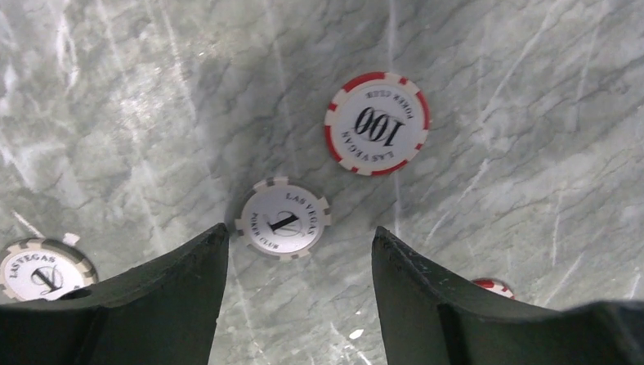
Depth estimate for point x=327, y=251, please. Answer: 16.1 cm from the camera.
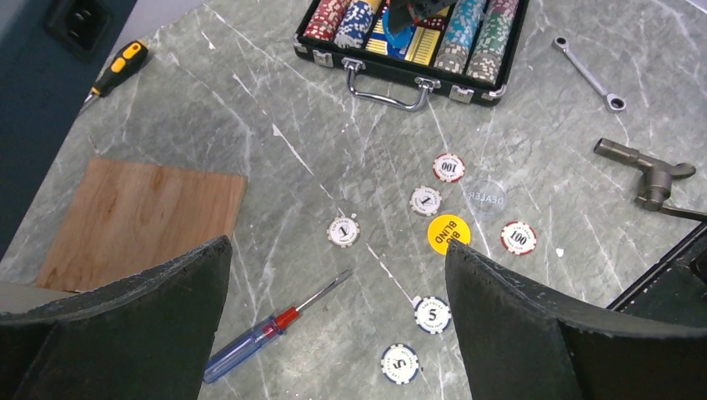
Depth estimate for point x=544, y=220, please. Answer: 42.8 cm from the camera.
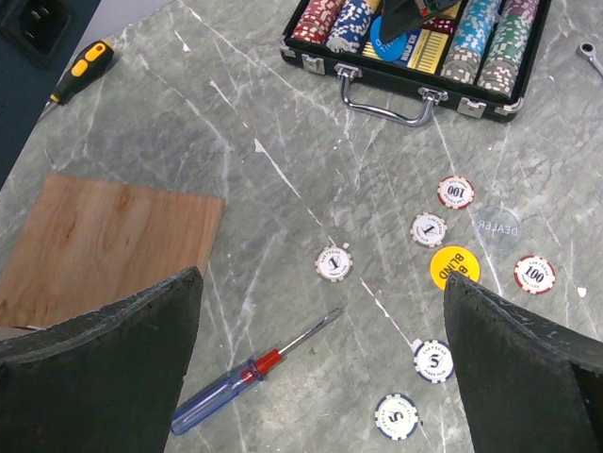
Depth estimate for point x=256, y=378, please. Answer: 39.2 cm from the camera.
